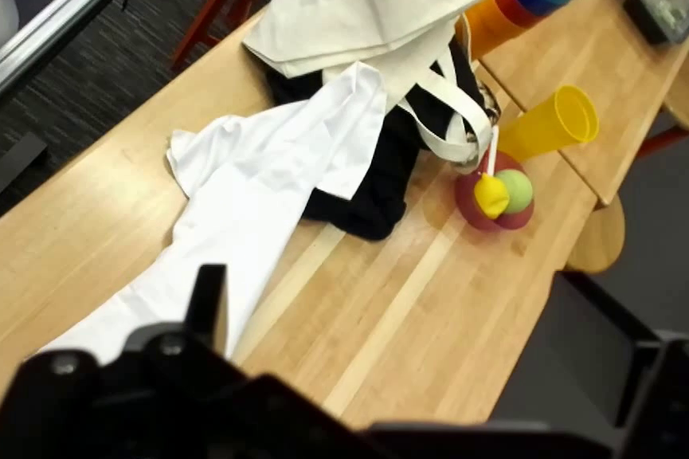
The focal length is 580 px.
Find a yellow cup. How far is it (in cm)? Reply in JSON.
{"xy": [557, 125], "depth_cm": 81.0}
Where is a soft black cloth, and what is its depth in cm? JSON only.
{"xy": [366, 215], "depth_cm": 74.0}
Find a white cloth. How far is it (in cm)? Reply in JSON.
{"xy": [253, 163], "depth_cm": 68.0}
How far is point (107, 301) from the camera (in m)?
0.609
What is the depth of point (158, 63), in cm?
184.1
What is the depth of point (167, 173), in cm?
67.8
